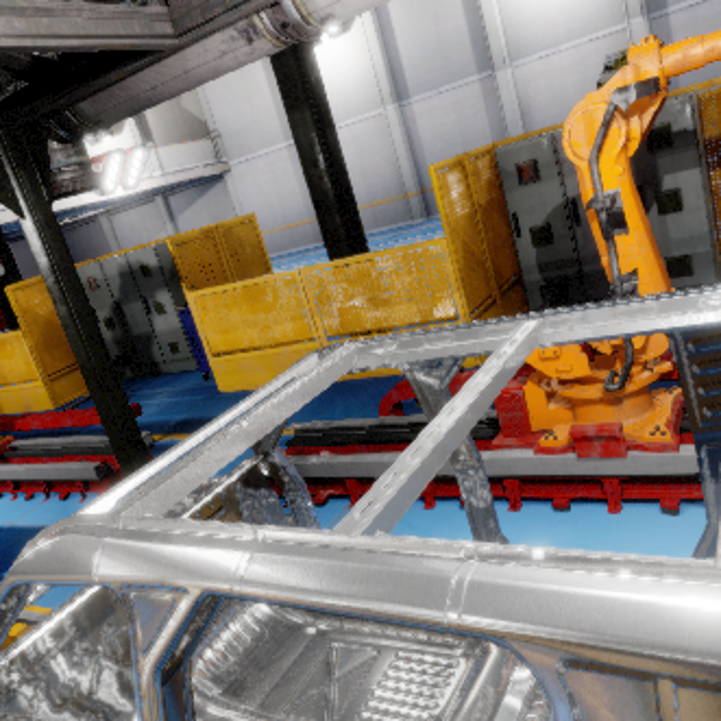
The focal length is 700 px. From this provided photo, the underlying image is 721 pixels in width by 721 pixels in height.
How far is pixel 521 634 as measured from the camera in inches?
36.8

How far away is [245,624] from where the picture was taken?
348 centimetres

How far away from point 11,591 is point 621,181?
11.1 feet

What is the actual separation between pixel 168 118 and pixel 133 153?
7.21m

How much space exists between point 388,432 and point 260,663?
9.59 feet

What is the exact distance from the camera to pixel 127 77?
14.8 ft

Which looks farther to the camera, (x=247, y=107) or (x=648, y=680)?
(x=247, y=107)

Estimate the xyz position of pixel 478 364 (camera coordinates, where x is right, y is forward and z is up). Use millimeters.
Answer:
(1319, 7919, -62)

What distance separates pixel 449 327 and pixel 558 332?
0.38 m

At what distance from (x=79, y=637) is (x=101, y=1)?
12.0 ft

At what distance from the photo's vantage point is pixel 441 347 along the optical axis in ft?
7.63

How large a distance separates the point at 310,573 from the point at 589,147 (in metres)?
3.30

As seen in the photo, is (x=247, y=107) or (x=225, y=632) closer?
(x=225, y=632)

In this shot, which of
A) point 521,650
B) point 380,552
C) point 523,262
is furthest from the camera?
point 523,262

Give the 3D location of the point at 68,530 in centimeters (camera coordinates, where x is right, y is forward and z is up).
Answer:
(-70, 163, -41)

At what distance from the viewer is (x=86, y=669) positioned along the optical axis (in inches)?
107

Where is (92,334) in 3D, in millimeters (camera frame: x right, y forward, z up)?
(-2092, 5373, 196)

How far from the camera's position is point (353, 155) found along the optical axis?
2568 cm

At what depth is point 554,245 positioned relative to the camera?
327 inches

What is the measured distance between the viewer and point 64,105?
4.73 meters

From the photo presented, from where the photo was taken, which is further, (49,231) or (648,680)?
(49,231)

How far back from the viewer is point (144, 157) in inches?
975

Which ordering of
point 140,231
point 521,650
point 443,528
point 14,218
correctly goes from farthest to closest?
point 140,231
point 14,218
point 443,528
point 521,650
